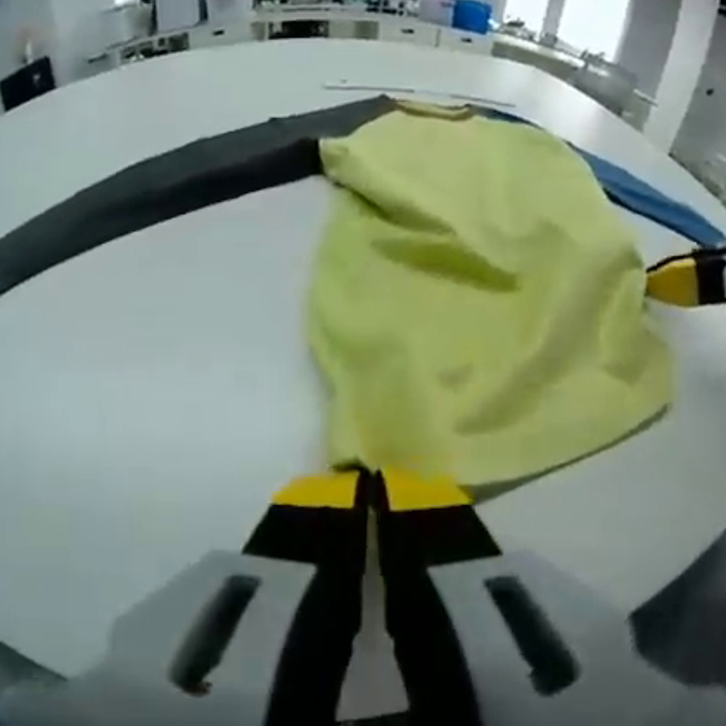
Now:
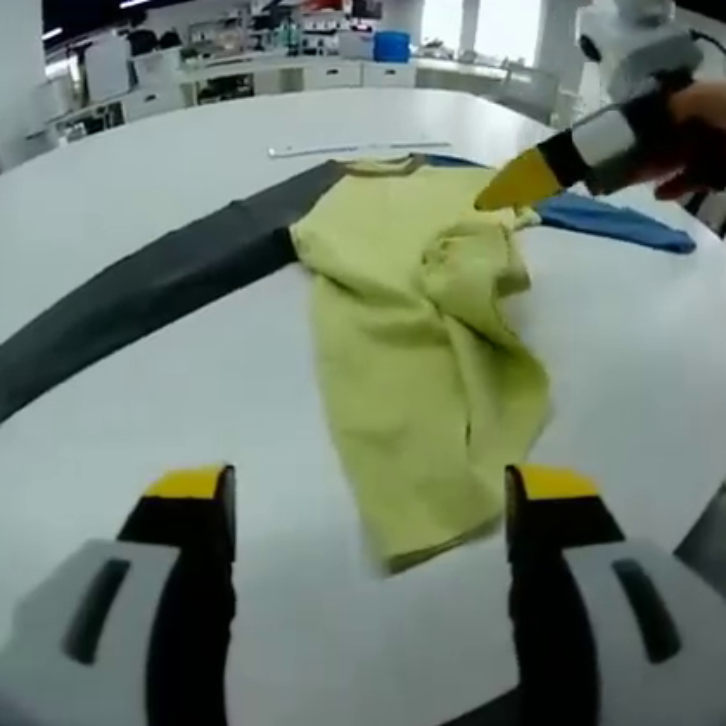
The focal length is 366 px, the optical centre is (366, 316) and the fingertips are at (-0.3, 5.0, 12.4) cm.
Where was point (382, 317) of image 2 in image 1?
[403, 238]
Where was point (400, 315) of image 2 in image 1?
[423, 239]
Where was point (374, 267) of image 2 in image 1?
[407, 189]
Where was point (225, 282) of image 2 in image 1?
[243, 185]
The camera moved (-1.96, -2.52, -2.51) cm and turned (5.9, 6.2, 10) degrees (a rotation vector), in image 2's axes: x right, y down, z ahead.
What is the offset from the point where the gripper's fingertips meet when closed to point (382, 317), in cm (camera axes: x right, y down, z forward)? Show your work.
Same point in image 1: (403, 238)
Lens distortion: small
With the camera's turn undone = (403, 238) rotated by (-5.9, -6.2, -10) degrees = (353, 275)
Disparity in y = 275 − 317 = -42 px
Pixels from centre = 275 − 316 = -41 px
Depth = (focal length × move down − pixels from centre × move ahead) ÷ disparity = (366 × (-2.52) − (-41) × (-2.51)) ÷ (-42) = (-922.32 − 102.91) ÷ (-42) = -1025.23 ÷ (-42) = 24.4 cm
Right of the camera = (x − centre x) × depth ÷ focal length = (382 − 366) × 24.4 ÷ 366 = 1.1 cm
Down from the camera = (y − centre y) × depth ÷ focal length = (317 − 316) × 24.4 ÷ 366 = 0.1 cm
Offset = (right, down, depth) − fingertips = (1.1, 0.1, 24.4) − (-0.3, 5.0, 12.4) = (1.4, -4.9, 12.0) cm
Is that point where the fingertips would close? no
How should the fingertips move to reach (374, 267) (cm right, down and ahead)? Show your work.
Same point in image 1: (407, 189)
Lens distortion: too large to triangulate
Estimated depth ≈ 27.0 cm
Right of the camera = (x − centre x) × depth ÷ focal length = (374 − 366) × 27.0 ÷ 366 = 0.6 cm
Down from the camera = (y − centre y) × depth ÷ focal length = (267 − 316) × 27.0 ÷ 366 = -3.6 cm
Offset = (right, down, depth) − fingertips = (0.6, -3.6, 27.0) − (-0.3, 5.0, 12.4) = (0.9, -8.6, 14.6) cm
Is that point where the fingertips would close? no
